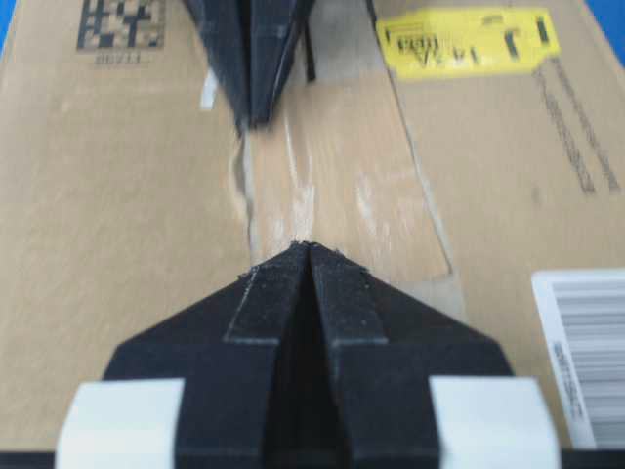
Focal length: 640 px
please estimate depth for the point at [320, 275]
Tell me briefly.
Along the camera's viewing axis, the point at [320, 275] is 13.1 centimeters out.
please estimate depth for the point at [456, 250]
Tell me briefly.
Along the camera's viewing axis, the point at [456, 250] is 17.0 centimeters out.
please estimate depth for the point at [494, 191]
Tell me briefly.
Along the camera's viewing axis, the point at [494, 191] is 18.1 centimeters out.
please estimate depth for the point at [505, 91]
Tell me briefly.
Along the camera's viewing axis, the point at [505, 91] is 20.3 centimeters out.
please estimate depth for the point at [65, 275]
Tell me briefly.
Along the camera's viewing axis, the point at [65, 275] is 17.1 centimeters out.
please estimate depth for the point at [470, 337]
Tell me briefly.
Along the camera's viewing axis, the point at [470, 337] is 10.1 centimeters out.
